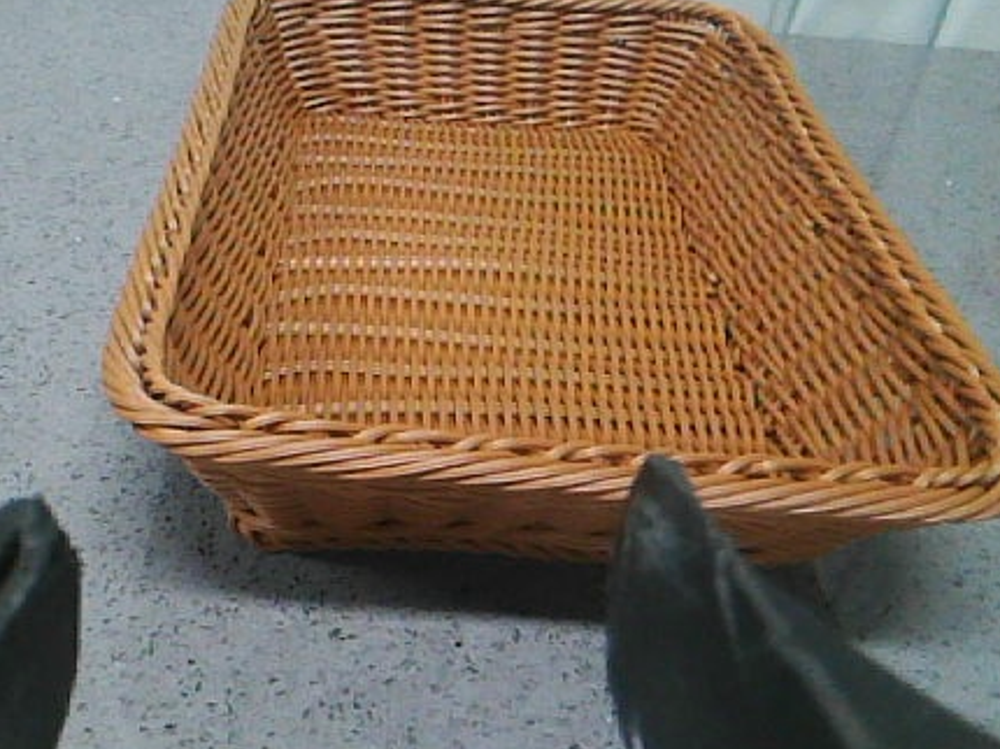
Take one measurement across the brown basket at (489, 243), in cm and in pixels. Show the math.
Actual size ~ 24.2 cm
Opposite edges: (135, 254), (939, 286)
Size in pixels = sqrt((939 - 135)**2 + (286 - 254)**2) = 805 px
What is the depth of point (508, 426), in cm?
36.8
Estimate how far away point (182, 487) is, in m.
0.347
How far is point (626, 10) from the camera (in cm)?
53.3
